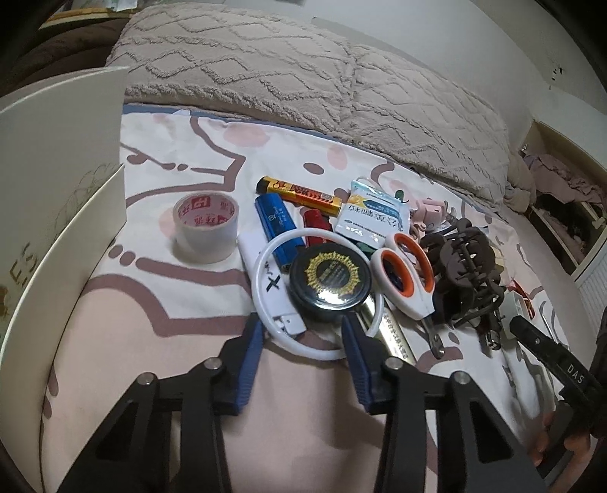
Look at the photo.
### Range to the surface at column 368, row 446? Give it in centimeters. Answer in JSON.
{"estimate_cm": 8.5}

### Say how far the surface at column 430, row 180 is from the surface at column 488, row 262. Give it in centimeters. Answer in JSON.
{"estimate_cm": 22.3}

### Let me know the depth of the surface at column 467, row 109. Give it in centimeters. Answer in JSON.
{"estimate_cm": 48.3}

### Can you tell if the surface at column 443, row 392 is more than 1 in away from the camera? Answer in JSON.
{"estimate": true}

